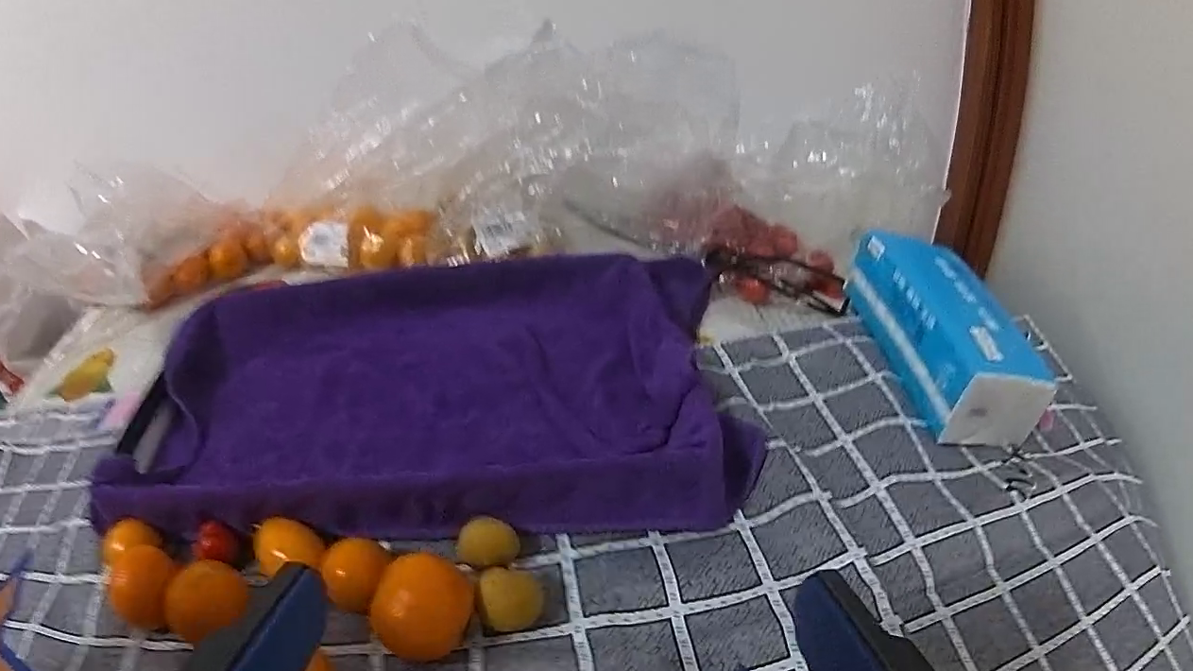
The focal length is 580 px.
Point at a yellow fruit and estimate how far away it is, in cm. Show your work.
Location: (487, 541)
Edges: (457, 542), (519, 542)
Apparent size = 519 - 457 = 62 px
Physical size: about 2.7 cm
Depth = focal length * physical size / apparent size = 580 * 2.7 / 62 = 25.3 cm
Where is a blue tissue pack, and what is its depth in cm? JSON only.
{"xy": [970, 371], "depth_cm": 25.5}
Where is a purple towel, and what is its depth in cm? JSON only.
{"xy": [529, 392], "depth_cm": 33.9}
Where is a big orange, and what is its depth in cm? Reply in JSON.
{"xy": [424, 601], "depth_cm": 20.3}
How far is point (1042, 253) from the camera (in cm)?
41.4
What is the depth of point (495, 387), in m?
0.34
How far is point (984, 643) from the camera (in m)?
0.19
